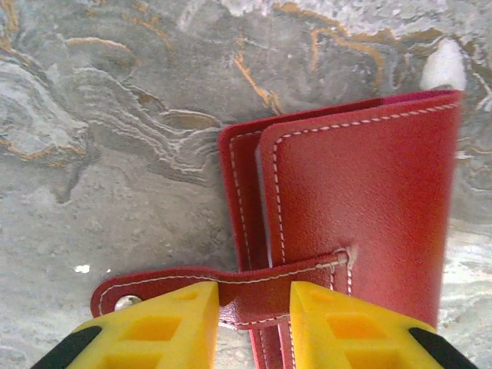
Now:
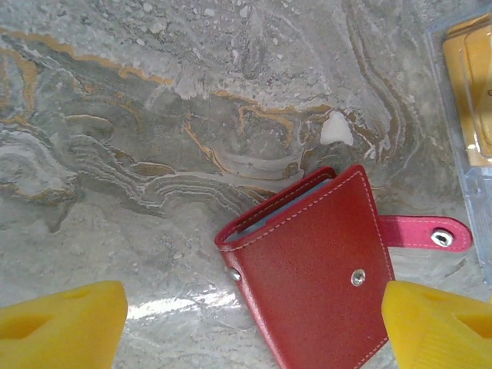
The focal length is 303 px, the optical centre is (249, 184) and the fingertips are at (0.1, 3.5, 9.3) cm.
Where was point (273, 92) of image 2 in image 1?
[362, 7]
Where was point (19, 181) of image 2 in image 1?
[11, 134]
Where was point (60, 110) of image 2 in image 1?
[57, 29]
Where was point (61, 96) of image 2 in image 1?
[57, 7]
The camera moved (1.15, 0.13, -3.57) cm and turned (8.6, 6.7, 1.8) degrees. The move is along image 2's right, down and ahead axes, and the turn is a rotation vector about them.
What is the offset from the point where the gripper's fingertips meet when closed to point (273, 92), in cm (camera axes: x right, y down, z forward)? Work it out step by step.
In image 1: (362, 7)
Lens distortion: small
Corrected for the turn = (362, 7) rotated by (-8.6, -6.7, -1.8) degrees = (312, 66)
Parallax in x = 312 - 273 = 39 px
Pixels from centre = 312 - 249 = 63 px
Depth = (focal length · move right - pixels from centre · move ahead) / parallax = (303 · 1.15 - 63 · (-3.57)) / 39 = (348.45 - (-224.91)) / 39 = 573.36 / 39 = 14.7 cm
Right of the camera = (x - centre x) · depth / focal length = (273 - 249) · 14.7 / 303 = 1.2 cm
Down from the camera = (y - centre y) · depth / focal length = (92 - 184) · 14.7 / 303 = -4.5 cm
Offset = (right, down, depth) - fingertips = (1.2, -4.5, 14.7) - (0.1, 3.5, 9.3) = (1.1, -8.0, 5.4) cm
If I closed now, would that point be between the fingertips? no
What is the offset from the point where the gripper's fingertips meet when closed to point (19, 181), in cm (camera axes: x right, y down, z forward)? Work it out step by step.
In image 1: (11, 134)
Lens distortion: small
Corrected for the turn = (11, 134) rotated by (-8.6, -6.7, -1.8) degrees = (-50, 186)
Parallax in x = -50 - 19 = -69 px
Pixels from centre = -50 - 249 = -299 px
Depth = (focal length · move right - pixels from centre · move ahead) / parallax = (303 · 1.15 - (-299) · (-3.57)) / (-69) = (348.45 - 1067.43) / (-69) = -718.98 / (-69) = 10.4 cm
Right of the camera = (x - centre x) · depth / focal length = (19 - 249) · 10.4 / 303 = -7.9 cm
Down from the camera = (y - centre y) · depth / focal length = (181 - 184) · 10.4 / 303 = -0.1 cm
Offset = (right, down, depth) - fingertips = (-7.9, -0.1, 10.4) - (0.1, 3.5, 9.3) = (-8.0, -3.6, 1.1) cm
If I closed now, would that point be between the fingertips? no
